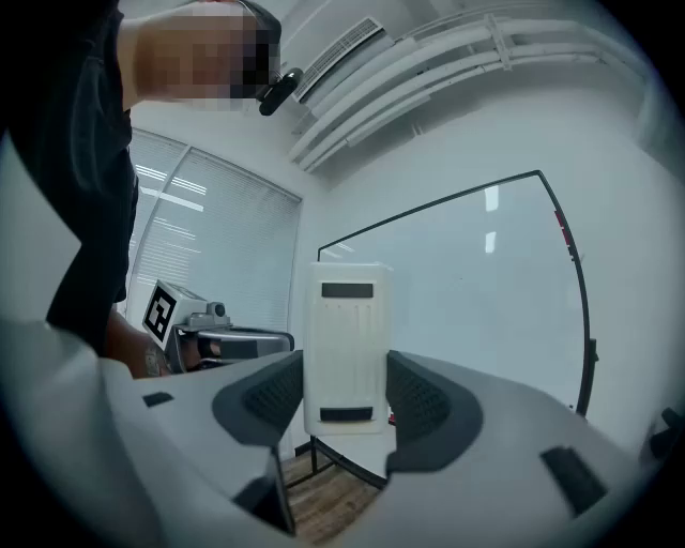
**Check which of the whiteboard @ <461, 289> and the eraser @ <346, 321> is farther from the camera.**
the whiteboard

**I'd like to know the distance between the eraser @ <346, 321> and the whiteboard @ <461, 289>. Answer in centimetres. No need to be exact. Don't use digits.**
fifty-seven centimetres

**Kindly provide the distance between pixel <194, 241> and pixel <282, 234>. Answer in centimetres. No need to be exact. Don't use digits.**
seventy centimetres

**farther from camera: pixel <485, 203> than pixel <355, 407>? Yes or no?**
yes

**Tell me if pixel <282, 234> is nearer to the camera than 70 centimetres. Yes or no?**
no

